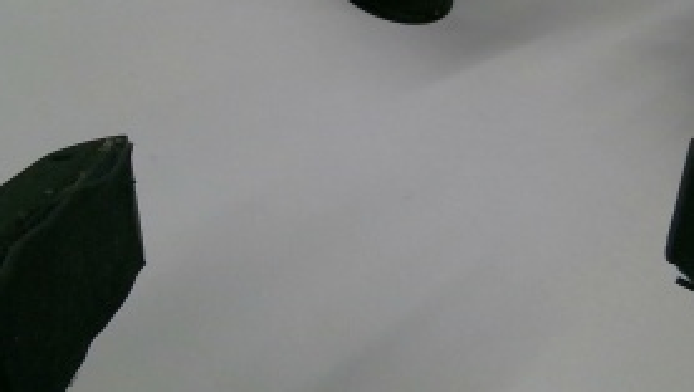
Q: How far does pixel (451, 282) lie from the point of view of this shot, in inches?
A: Somewhere near 8.9 in.
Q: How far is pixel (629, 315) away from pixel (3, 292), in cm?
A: About 24.2 cm, straight-line.
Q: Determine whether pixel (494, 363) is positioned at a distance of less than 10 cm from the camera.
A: no
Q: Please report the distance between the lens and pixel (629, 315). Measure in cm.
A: 23.7 cm, roughly.
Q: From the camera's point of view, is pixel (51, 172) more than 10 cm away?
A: no
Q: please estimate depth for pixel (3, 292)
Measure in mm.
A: Looks like 60 mm.
